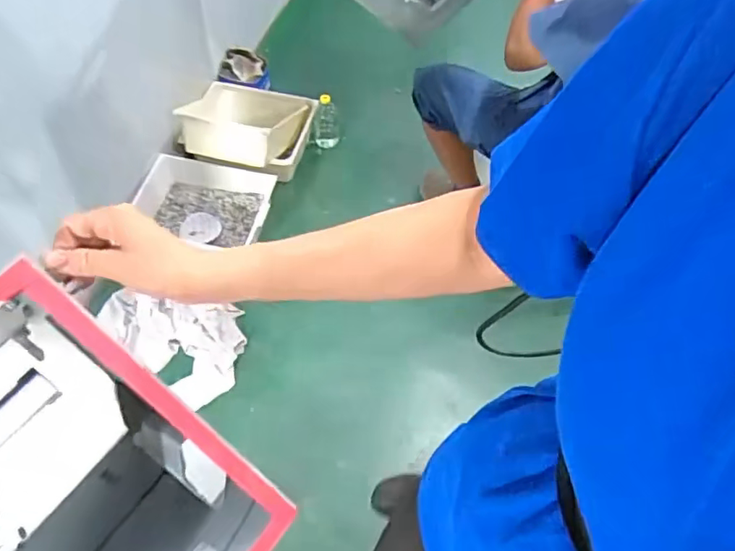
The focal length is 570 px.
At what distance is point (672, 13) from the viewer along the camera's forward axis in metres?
0.217

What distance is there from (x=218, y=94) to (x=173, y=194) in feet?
1.066

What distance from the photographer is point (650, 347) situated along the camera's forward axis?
21.7cm

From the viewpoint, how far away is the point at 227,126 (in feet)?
4.886

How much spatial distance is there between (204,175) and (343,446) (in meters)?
0.873

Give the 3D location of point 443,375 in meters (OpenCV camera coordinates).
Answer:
(0.183, 0.241, 1.368)

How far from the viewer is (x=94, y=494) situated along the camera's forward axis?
684 millimetres

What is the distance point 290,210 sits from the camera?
67.20 inches

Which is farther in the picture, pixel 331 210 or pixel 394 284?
pixel 331 210

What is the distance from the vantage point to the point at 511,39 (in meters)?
1.047

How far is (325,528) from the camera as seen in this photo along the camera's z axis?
1.244 m

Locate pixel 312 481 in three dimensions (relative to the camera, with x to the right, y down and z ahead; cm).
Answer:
(-12.6, 47.4, 130.7)

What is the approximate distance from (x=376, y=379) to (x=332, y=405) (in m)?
0.122

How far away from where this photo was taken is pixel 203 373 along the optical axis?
1.373m

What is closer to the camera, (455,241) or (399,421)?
(455,241)

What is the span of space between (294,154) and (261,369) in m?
0.643

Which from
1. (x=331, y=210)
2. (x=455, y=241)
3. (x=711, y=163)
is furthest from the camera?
(x=331, y=210)

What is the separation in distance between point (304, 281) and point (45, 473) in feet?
1.502

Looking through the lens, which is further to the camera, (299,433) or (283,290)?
(299,433)

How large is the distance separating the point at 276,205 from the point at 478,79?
28.09 inches

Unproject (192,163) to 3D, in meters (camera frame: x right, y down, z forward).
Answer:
(-0.505, -0.325, 1.632)

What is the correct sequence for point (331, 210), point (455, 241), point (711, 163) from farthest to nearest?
point (331, 210), point (455, 241), point (711, 163)

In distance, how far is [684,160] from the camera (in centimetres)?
20.8
